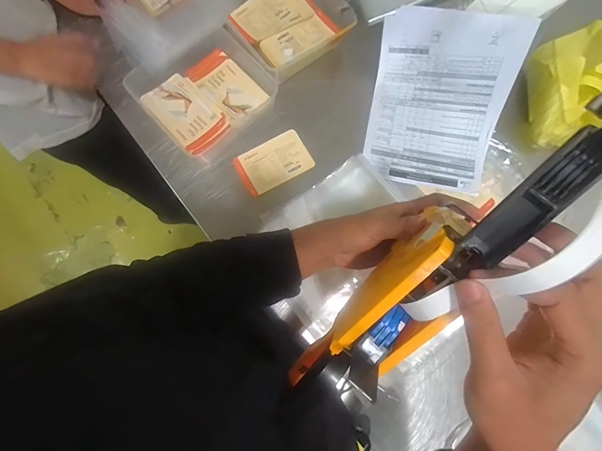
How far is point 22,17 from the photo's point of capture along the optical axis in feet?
2.143

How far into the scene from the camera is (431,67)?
0.569m

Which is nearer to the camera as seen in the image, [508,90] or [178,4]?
[508,90]

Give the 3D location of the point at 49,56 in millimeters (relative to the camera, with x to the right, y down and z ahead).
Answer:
(-451, -302, 577)

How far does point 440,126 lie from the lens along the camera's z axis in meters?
0.592

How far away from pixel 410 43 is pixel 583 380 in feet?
1.837

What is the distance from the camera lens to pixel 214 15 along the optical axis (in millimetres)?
594

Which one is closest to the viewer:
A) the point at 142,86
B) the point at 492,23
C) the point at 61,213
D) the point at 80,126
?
the point at 492,23

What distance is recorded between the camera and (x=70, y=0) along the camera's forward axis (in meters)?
0.590

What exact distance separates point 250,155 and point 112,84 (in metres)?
0.314

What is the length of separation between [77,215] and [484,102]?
162.3cm

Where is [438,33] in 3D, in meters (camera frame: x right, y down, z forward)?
(0.228, -0.319, 0.536)

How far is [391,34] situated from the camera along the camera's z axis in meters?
0.564

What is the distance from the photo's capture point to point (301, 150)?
1.933 ft

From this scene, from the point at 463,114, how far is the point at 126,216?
4.605ft

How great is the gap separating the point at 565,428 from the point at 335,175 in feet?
1.441

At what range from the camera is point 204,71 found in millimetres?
599

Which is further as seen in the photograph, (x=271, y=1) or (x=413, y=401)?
(x=271, y=1)

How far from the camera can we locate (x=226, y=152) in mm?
581

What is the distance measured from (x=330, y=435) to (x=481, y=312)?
0.243m

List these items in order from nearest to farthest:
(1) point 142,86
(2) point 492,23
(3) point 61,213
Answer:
1. (2) point 492,23
2. (1) point 142,86
3. (3) point 61,213

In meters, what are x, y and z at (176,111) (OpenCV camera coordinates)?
(-0.219, -0.200, 0.567)

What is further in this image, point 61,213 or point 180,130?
point 61,213
